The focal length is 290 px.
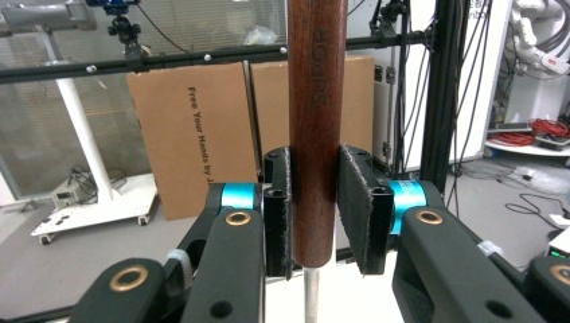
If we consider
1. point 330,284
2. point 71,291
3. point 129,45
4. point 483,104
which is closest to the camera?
point 330,284

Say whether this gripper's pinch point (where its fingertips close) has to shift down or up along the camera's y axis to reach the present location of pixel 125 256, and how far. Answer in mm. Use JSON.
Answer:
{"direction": "down", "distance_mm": 529}

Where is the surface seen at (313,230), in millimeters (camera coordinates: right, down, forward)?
(12, 29, 124)

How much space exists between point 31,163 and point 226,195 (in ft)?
9.653

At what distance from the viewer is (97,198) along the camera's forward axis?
214.1 cm

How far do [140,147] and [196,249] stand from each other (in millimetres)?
2711

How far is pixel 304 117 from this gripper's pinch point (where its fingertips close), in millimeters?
26

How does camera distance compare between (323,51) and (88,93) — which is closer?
(323,51)

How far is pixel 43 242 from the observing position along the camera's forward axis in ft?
5.968

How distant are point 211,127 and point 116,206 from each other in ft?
3.045

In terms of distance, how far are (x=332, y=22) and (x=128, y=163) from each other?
9.160ft

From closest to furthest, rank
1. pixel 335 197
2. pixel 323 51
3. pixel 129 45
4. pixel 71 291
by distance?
pixel 323 51, pixel 335 197, pixel 129 45, pixel 71 291

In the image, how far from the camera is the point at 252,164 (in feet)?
6.318

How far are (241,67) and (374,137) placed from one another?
1.142 metres

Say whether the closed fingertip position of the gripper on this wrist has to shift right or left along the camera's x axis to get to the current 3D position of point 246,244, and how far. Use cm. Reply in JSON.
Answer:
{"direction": "left", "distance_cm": 1.7}

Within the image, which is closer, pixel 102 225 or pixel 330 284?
pixel 330 284

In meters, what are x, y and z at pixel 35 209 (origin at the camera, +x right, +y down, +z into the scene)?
(-1.946, 0.372, 2.254)

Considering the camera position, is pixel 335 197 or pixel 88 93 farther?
pixel 88 93

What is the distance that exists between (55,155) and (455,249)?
2.899 metres

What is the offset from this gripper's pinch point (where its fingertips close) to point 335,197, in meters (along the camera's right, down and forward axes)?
(0.012, 0.007, 0.011)

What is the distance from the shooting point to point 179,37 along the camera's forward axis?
7.559ft

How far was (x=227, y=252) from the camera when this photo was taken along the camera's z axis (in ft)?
0.198

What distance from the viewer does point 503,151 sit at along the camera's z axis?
8.034ft

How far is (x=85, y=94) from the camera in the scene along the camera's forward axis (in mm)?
2239

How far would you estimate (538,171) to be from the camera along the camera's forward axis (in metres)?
2.107

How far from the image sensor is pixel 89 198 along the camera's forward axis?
2139 mm

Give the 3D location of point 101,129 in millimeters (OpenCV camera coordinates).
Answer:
(-1498, -258, 2364)
